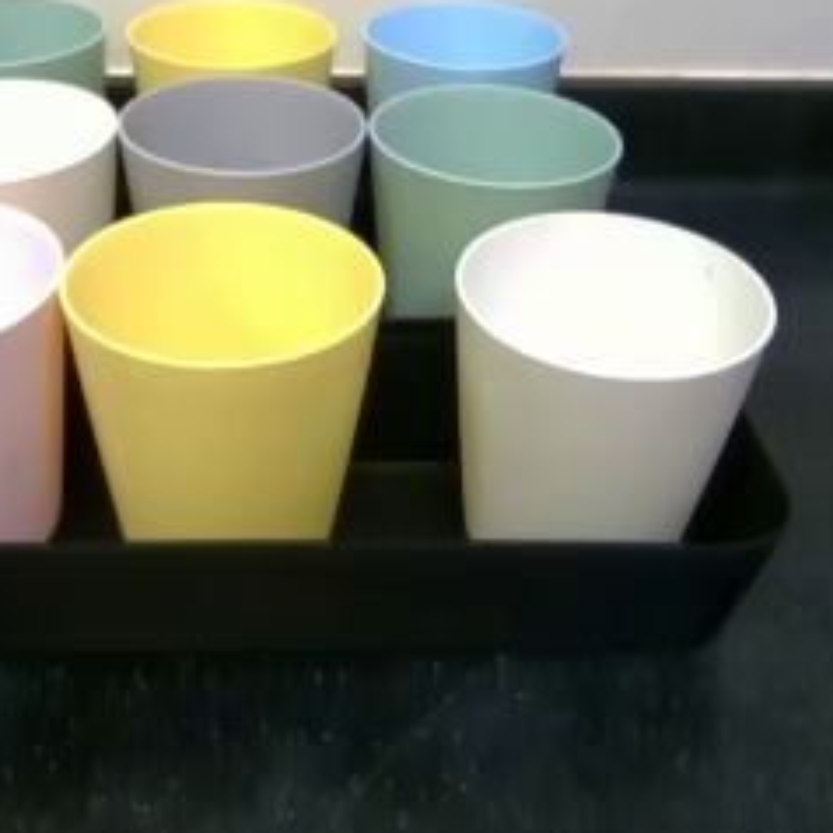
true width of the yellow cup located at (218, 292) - 6.5 centimeters.
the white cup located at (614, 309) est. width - 6.5 centimeters.
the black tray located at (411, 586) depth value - 27.3 centimeters.
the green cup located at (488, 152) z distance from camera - 36.8 centimeters.
